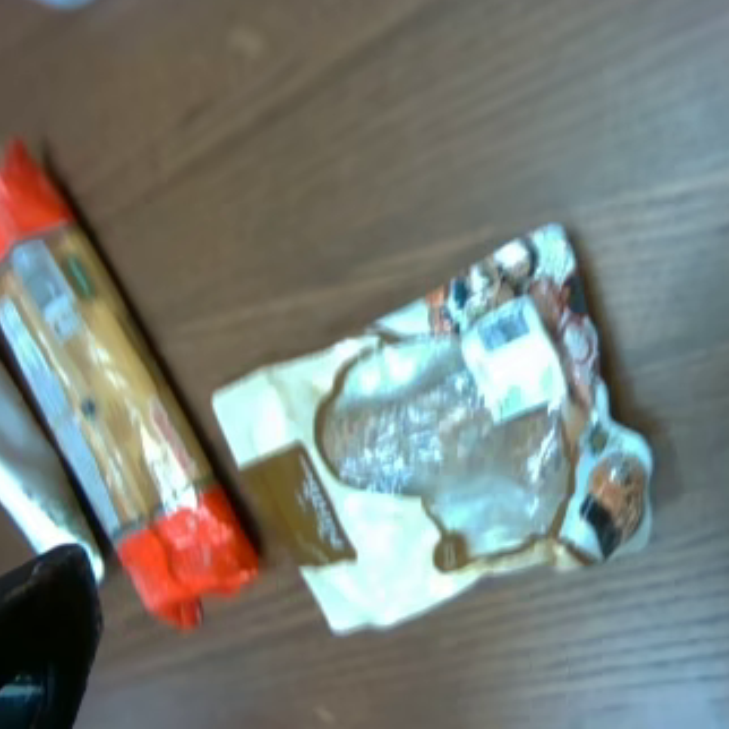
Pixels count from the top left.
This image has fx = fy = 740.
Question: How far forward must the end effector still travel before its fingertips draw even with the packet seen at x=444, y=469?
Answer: approximately 22.5 centimeters

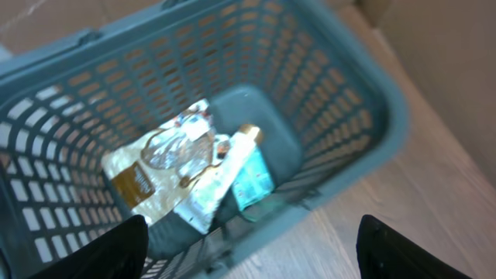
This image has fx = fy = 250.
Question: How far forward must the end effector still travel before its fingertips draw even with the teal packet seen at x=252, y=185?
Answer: approximately 31.3 centimeters

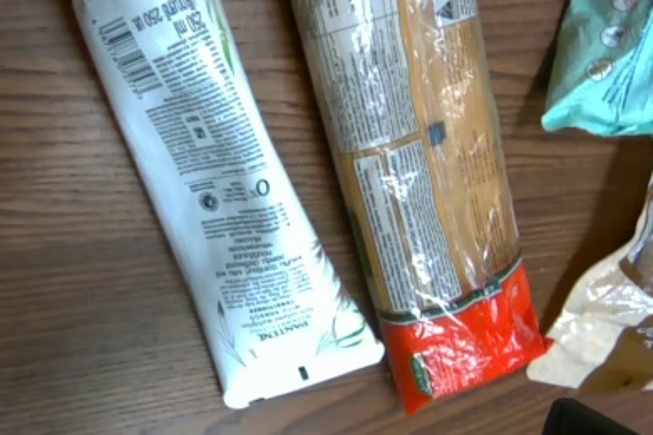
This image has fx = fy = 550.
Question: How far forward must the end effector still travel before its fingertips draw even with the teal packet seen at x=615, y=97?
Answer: approximately 20.1 centimeters

